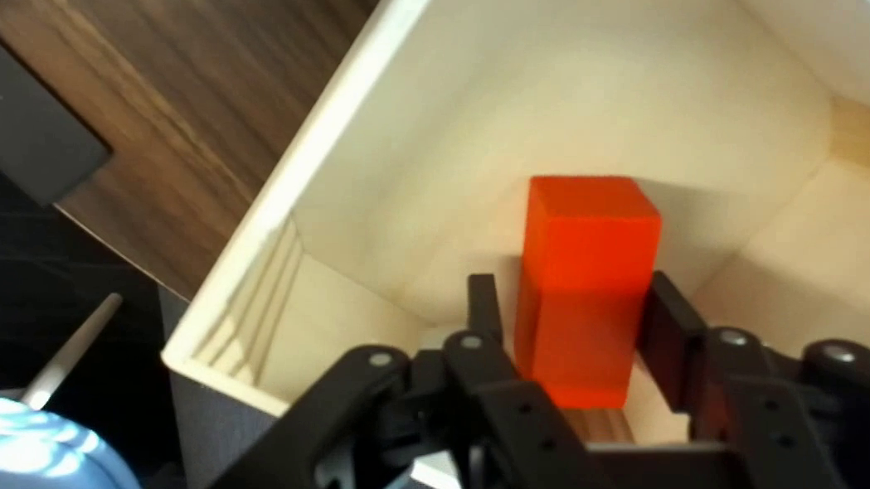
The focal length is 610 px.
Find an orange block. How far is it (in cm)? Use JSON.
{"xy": [592, 227], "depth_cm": 14.2}
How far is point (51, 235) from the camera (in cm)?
123.7
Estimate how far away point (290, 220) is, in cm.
16.5
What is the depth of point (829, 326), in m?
0.152
